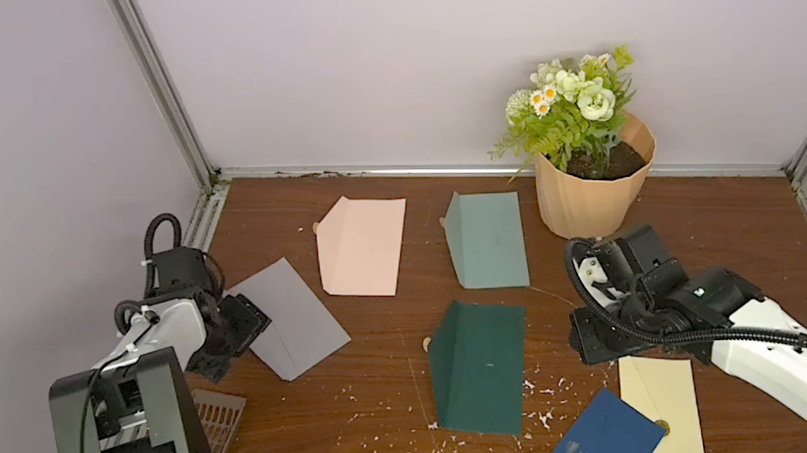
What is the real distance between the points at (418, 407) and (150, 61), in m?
0.720
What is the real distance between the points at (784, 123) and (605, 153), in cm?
37.4
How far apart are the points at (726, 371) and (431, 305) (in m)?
0.571
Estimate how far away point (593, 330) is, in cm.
72.4
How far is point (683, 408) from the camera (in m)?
0.919
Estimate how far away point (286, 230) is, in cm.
115.7
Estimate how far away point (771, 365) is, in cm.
51.2
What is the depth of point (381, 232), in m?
1.147
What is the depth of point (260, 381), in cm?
94.8
